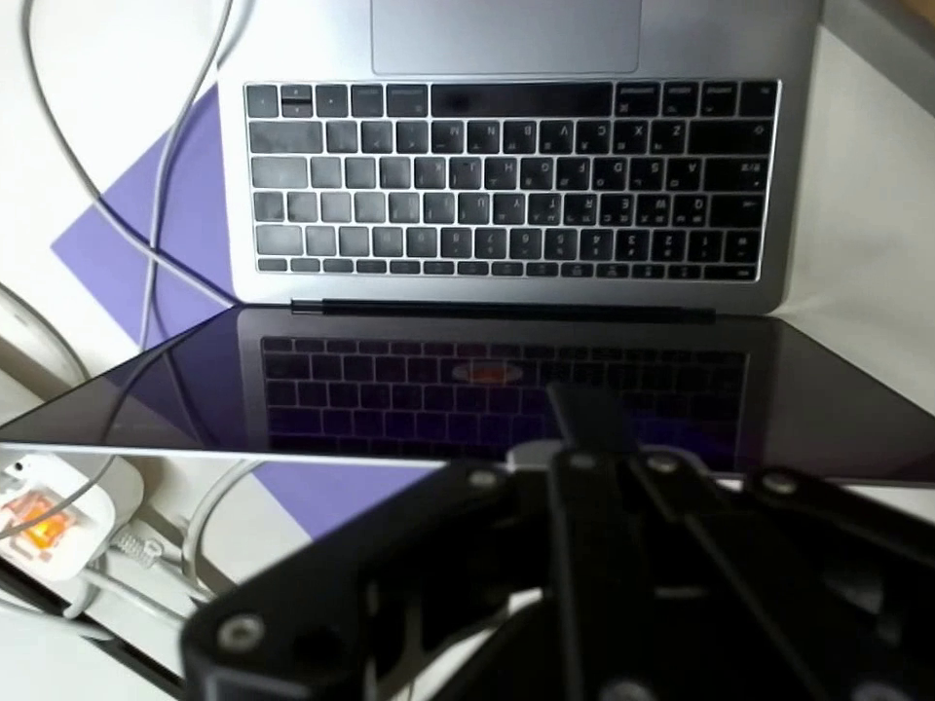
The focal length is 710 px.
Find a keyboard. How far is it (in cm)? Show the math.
Pixel: (453, 178)
Edges: (251, 185), (768, 180)
Apparent size = √((768 - 251)² + (185 - 180)²) = 517 px
Real size ≈ 27.5 cm
Distance = focal length × real size / apparent size = 710 × 27.5 / 517 = 37.8 cm
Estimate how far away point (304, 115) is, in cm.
38.1
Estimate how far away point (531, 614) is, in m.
0.093
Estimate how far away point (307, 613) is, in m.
0.089
